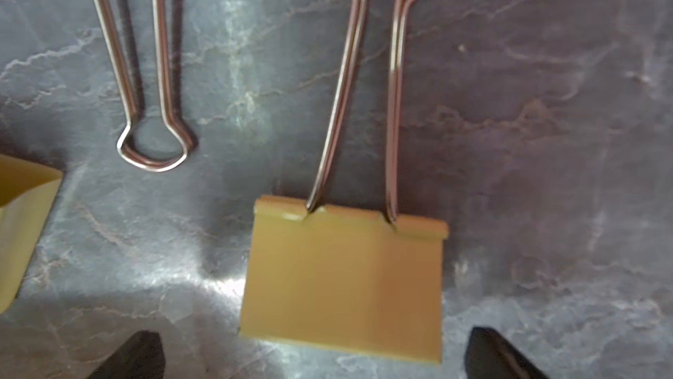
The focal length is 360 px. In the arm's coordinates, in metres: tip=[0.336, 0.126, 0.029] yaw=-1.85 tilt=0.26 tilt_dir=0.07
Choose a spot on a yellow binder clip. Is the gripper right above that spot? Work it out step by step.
Yellow binder clip: pixel (345, 269)
Where the gripper would land: (317, 306)
Gap right in the image ≈ 0.009 m
Gap up in the image ≈ 0.023 m
Image right, in the arm's axes = (cos(yaw), sin(yaw)) = (cos(-1.85), sin(-1.85)) = (-0.276, -0.961)
Image up, in the arm's axes = (-sin(yaw), cos(yaw)) = (0.961, -0.276)
Move = gap right * image right + gap up * image up = 0.009 * (-0.276, -0.961) + 0.023 * (0.961, -0.276) = (0.020, -0.015) m
New position = tip + move = (0.336, 0.126) + (0.020, -0.015) = (0.356, 0.111) m
Length of the move = sqrt(0.020^2 + (-0.015)^2) = 0.025 m
Lined up (within 0.02 m)? 0.025 >= 0.02, so no
